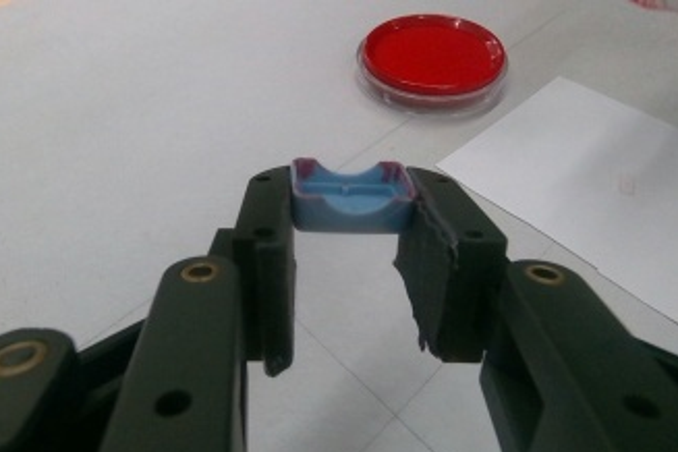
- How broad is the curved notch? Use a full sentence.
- Side to side, the width of the curved notch is about 1.1 cm.
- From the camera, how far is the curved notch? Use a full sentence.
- Seen from the camera, the curved notch lies at a depth of 8.5 cm.
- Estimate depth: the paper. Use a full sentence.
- The z-distance from the camera to the paper is 19.4 cm.
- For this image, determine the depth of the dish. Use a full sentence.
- The z-distance from the camera to the dish is 24.2 cm.
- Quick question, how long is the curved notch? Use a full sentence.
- At full length, the curved notch measures close to 2.2 cm.
